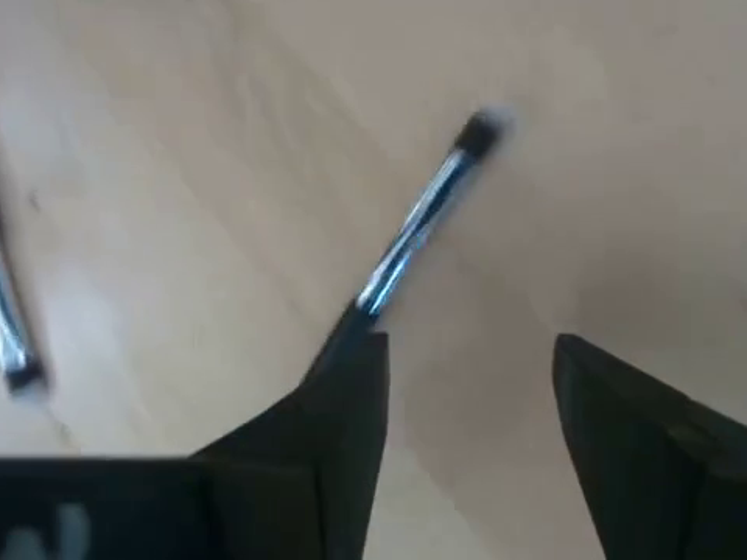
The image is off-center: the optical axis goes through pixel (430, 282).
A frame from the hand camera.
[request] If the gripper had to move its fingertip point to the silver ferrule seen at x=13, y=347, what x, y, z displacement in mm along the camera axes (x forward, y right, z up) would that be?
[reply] (46, -139, -3)
